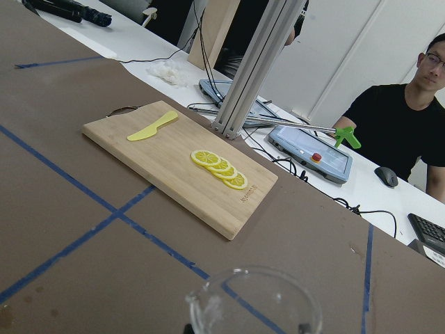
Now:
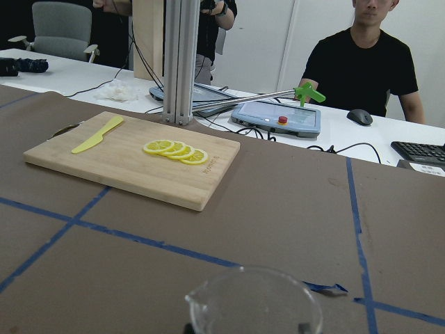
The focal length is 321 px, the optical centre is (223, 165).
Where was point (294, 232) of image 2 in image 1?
[309, 290]
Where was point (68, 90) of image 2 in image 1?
[124, 55]
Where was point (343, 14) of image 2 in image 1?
[401, 64]
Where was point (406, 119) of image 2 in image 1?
[427, 190]
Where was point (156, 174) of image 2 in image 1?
[198, 188]
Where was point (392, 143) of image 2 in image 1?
[409, 215]
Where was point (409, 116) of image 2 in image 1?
[430, 187]
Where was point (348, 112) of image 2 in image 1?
[376, 167]
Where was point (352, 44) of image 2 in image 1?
[402, 101]
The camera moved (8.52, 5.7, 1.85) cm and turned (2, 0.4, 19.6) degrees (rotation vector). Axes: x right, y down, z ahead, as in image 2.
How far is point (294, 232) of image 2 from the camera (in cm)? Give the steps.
Same point in image 1: (309, 290)
Lens distortion: small
Without the rotation = (309, 290) rotated by (-2, -0.4, -19.6) degrees = (347, 266)
Parallax in x = 347 - 294 = 53 px
Pixels from centre = 347 - 223 = 124 px
Depth = (focal length * move right - pixels from centre * move ahead) / parallax = (321 * 8.52 - 124 * 1.85) / 53 = (2734.92 - 229.4) / 53 = 2505.52 / 53 = 47.3 cm
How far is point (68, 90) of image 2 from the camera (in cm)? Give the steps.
Same point in image 1: (124, 55)
Lens distortion: small
Without the rotation = (124, 55) rotated by (-2, -0.4, -19.6) degrees = (93, 106)
Parallax in x = 93 - 68 = 25 px
Pixels from centre = 93 - 223 = -130 px
Depth = (focal length * move right - pixels from centre * move ahead) / parallax = (321 * 8.52 - (-130) * 1.85) / 25 = (2734.92 - (-240.5)) / 25 = 2975.42 / 25 = 119.0 cm
